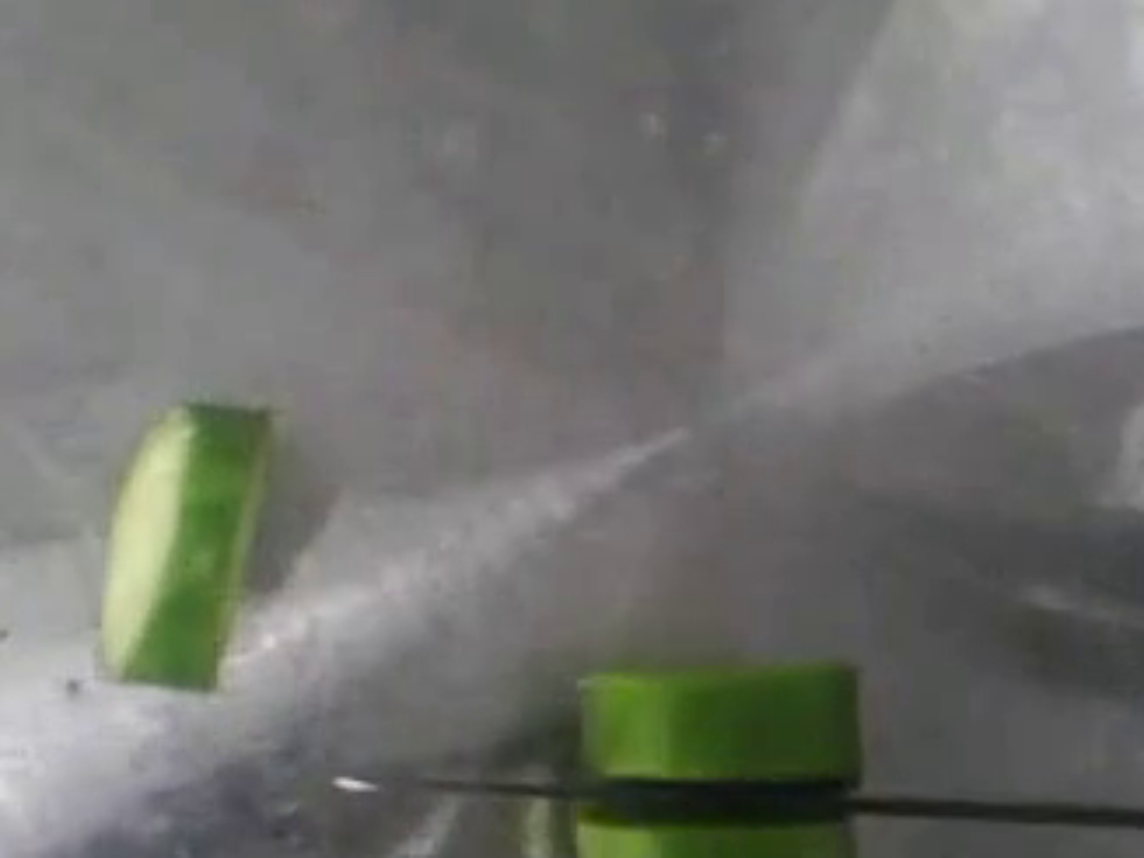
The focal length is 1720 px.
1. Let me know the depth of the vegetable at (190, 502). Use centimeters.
The distance between the lens and the vegetable at (190, 502) is 14.2 cm.
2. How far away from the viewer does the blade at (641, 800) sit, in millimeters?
In this image, the depth of the blade at (641, 800) is roughly 146 mm.
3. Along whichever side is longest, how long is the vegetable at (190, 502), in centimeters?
The longest visible dimension of the vegetable at (190, 502) is 2.4 cm.
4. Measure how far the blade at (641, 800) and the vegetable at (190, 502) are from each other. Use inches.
Measured in 3D, the distance from the blade at (641, 800) to the vegetable at (190, 502) is 1.8 in.
